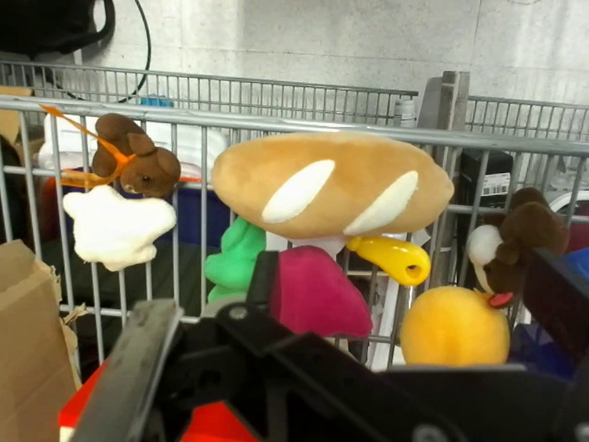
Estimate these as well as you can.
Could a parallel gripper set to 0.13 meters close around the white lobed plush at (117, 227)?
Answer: yes
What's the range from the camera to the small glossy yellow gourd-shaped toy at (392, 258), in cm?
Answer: 29.3 centimeters
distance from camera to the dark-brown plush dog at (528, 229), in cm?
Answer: 25.8 centimeters
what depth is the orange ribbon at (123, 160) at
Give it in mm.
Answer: 271 millimeters
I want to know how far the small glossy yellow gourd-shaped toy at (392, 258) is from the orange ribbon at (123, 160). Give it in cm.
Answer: 17.6 centimeters
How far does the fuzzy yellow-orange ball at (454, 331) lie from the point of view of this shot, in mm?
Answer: 270 millimeters
